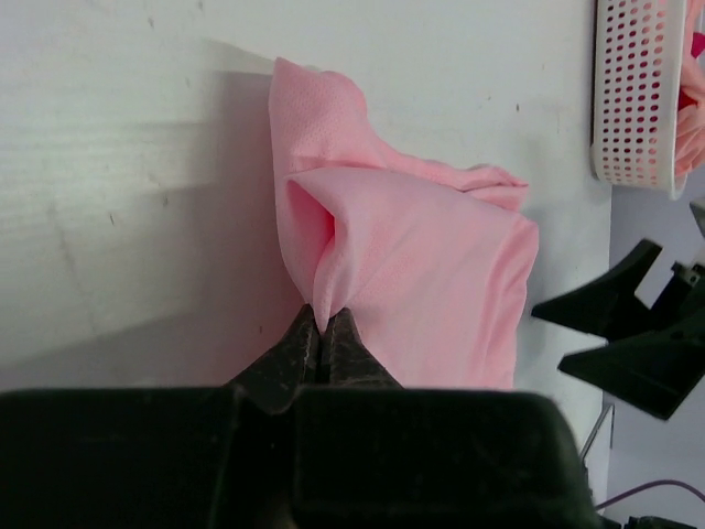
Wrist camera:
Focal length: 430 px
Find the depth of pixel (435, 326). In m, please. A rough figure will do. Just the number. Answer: 0.20
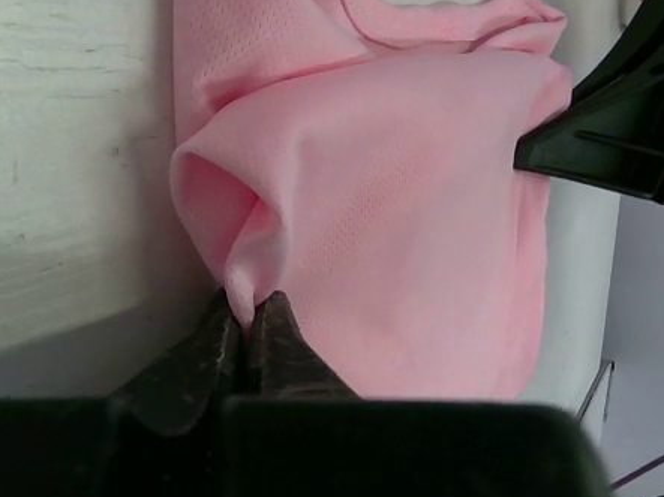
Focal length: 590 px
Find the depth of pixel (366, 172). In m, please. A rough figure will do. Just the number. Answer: 0.17
